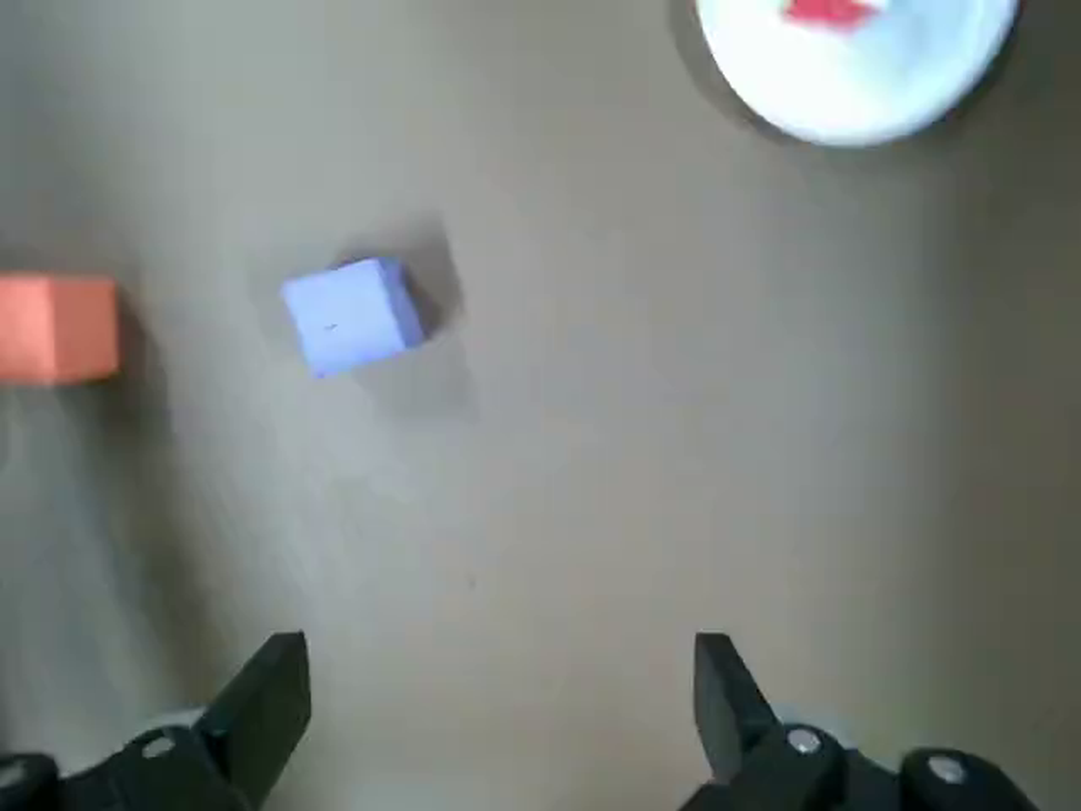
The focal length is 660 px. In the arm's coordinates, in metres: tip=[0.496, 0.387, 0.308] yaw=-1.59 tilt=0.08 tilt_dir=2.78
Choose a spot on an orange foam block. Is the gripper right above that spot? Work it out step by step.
Orange foam block: pixel (58, 321)
Spot straight below the gripper: (544, 402)
Error right in the image ≈ -0.299 m
Error up in the image ≈ 0.061 m
Image right, in the arm's axes = (cos(yaw), sin(yaw)) = (cos(-1.59), sin(-1.59)) = (-0.019, -1.000)
Image up, in the arm's axes = (-sin(yaw), cos(yaw)) = (1.000, -0.019)
Move = error right × image right + error up × image up = -0.299 × (-0.019, -1.000) + 0.061 × (1.000, -0.019) = (0.067, 0.298) m
Goal = tip + move = (0.496, 0.387) + (0.067, 0.298) = (0.563, 0.685) m
Length of the move = √(0.067² + 0.298²) = 0.305 m
Lined up (within 0.02 m)? 0.305 ≥ 0.02, so no
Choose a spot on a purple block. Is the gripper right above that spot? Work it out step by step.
Purple block: pixel (355, 311)
Spot straight below the gripper: (544, 402)
Error right in the image ≈ -0.107 m
Error up in the image ≈ 0.066 m
Image right, in the arm's axes = (cos(yaw), sin(yaw)) = (cos(-1.59), sin(-1.59)) = (-0.019, -1.000)
Image up, in the arm's axes = (-sin(yaw), cos(yaw)) = (1.000, -0.019)
Move = error right × image right + error up × image up = -0.107 × (-0.019, -1.000) + 0.066 × (1.000, -0.019) = (0.068, 0.106) m
Goal = tip + move = (0.496, 0.387) + (0.068, 0.106) = (0.564, 0.493) m
Length of the move = √(0.068² + 0.106²) = 0.126 m
Lined up (within 0.02 m)? 0.126 ≥ 0.02, so no
